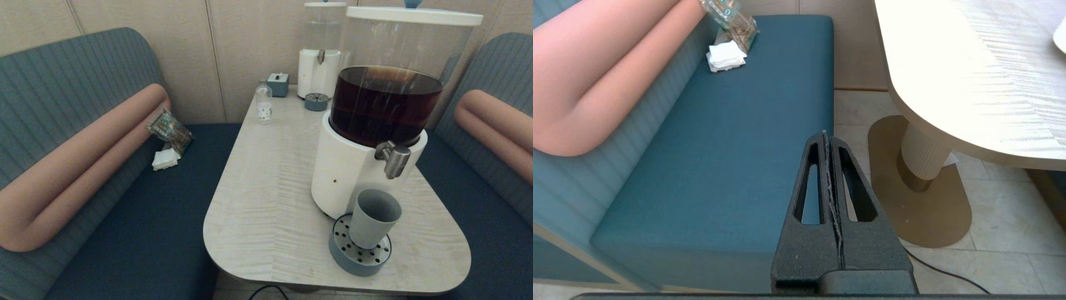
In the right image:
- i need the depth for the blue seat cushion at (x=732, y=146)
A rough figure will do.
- 30 in
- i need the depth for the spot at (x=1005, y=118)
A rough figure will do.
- 15 in
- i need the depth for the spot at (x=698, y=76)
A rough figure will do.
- 40 in
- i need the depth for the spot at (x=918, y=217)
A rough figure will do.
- 42 in
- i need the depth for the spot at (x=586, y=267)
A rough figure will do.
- 29 in
